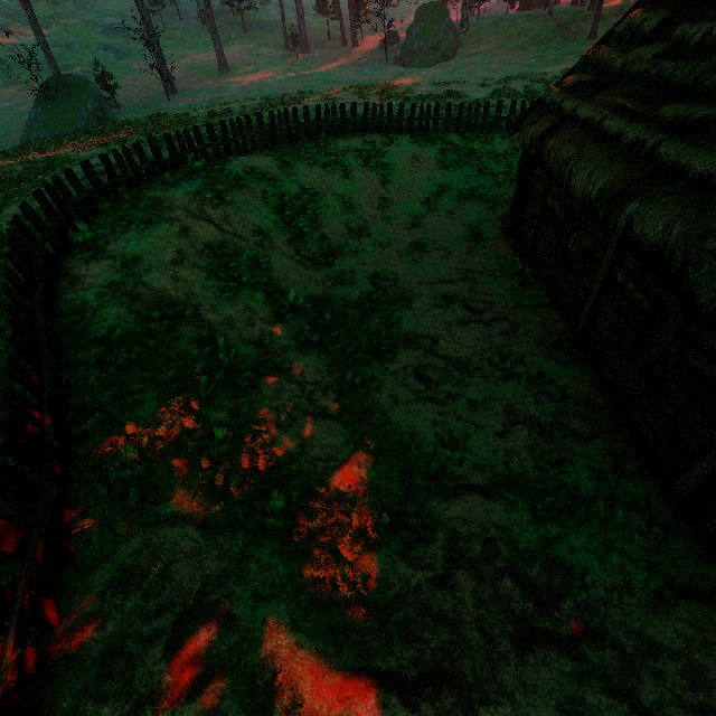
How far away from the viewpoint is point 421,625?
180 inches

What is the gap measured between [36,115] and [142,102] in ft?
39.0

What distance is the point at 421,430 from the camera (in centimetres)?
723

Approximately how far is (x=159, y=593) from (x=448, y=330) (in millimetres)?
7796

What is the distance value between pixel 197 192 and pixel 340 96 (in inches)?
979

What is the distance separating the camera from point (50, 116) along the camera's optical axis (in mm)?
27297

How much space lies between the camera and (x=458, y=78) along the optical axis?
3203 cm

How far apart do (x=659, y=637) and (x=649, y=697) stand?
0.71m

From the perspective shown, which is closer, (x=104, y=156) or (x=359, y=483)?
(x=359, y=483)

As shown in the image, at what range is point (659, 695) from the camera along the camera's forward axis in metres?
4.22

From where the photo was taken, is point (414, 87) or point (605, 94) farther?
point (414, 87)

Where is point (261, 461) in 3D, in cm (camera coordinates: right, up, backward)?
(-159, -170, -589)

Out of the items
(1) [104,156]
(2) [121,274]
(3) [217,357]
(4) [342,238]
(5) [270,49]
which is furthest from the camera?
(5) [270,49]

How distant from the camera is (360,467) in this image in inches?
258

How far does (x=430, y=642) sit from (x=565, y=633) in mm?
1855

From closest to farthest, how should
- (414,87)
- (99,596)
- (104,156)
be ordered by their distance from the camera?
1. (99,596)
2. (104,156)
3. (414,87)

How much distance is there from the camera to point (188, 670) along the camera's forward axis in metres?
3.69

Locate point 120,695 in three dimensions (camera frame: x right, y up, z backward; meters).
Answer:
(-2.30, -3.26, -3.46)

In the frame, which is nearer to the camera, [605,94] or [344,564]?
[344,564]

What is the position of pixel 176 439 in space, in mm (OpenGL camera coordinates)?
(-2934, -1309, -5777)

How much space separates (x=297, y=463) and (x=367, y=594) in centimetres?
219

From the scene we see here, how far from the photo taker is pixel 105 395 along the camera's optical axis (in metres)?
5.97

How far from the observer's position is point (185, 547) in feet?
15.2
